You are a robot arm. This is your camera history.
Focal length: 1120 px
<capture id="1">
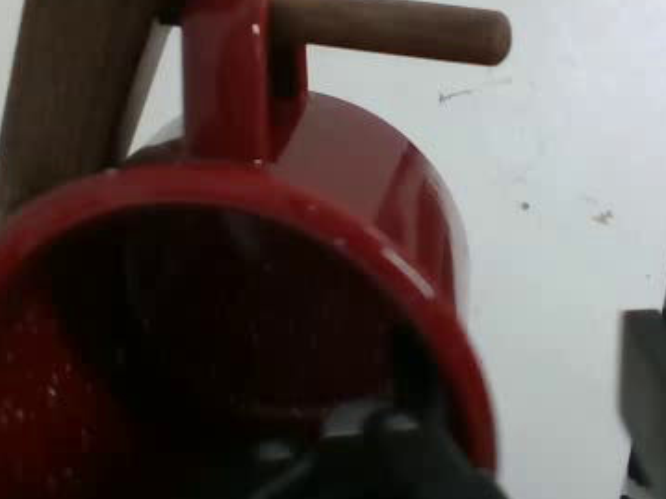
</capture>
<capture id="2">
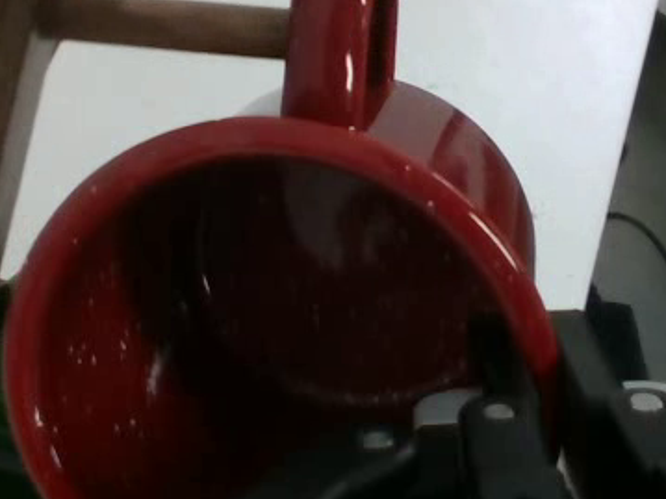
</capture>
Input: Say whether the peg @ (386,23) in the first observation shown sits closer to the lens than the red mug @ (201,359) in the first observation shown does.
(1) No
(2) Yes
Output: 2
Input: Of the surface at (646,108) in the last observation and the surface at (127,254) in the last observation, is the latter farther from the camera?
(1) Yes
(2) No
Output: 2
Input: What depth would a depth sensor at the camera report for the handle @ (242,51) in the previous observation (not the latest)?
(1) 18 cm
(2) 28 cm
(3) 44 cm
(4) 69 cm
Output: 1
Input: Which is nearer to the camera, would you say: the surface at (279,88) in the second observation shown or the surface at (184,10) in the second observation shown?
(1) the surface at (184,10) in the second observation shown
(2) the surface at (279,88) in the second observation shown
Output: 1
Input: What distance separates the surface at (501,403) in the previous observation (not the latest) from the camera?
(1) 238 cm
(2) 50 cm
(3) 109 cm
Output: 2
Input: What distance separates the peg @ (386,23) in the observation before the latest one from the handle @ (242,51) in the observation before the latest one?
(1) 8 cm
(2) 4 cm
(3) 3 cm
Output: 3
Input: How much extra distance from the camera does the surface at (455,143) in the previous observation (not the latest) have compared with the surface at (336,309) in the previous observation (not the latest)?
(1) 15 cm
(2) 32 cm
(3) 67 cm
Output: 2
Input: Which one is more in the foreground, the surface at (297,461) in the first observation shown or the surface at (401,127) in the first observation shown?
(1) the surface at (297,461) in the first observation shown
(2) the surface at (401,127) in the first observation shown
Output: 1
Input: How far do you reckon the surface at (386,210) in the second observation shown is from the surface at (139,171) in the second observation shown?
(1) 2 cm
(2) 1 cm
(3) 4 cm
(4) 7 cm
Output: 4
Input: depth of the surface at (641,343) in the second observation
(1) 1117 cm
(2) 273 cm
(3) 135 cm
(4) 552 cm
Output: 3
